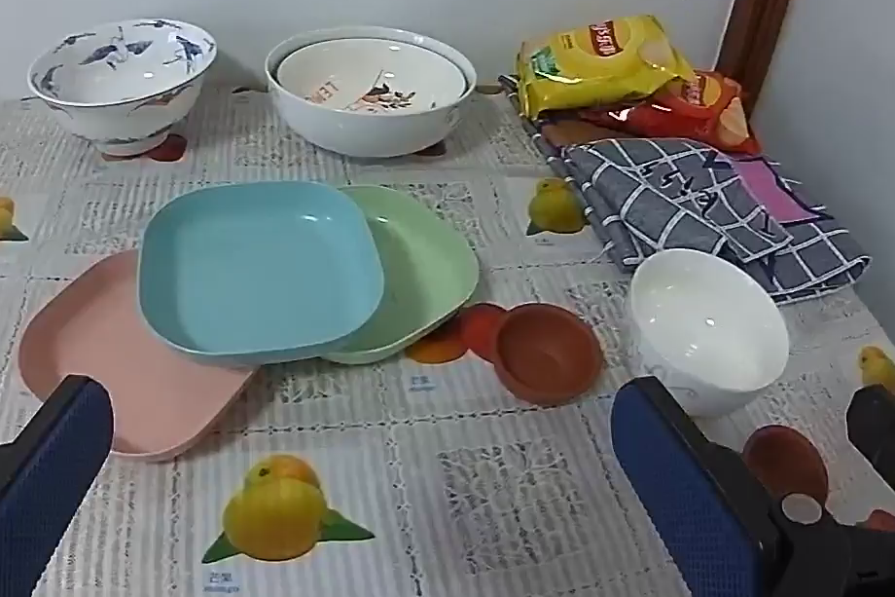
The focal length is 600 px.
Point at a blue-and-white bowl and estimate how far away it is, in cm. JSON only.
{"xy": [94, 67], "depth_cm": 55.5}
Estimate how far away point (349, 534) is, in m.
0.28
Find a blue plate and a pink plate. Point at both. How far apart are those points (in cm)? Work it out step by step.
Blue plate: pixel (246, 274), depth ≈ 36.9 cm
Pink plate: pixel (89, 331), depth ≈ 35.6 cm
Offset in the image plane ≈ 11.2 cm
Depth offset = 36.9 - 35.6 = 1.3 cm
Straight-line distance = √(offset in the image plane² + depth offset²) = √(11.2² + 1.3²) = 11.3 cm
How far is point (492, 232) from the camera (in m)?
0.47
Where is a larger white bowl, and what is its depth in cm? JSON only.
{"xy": [711, 331], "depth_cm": 37.2}
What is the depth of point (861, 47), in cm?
50.0
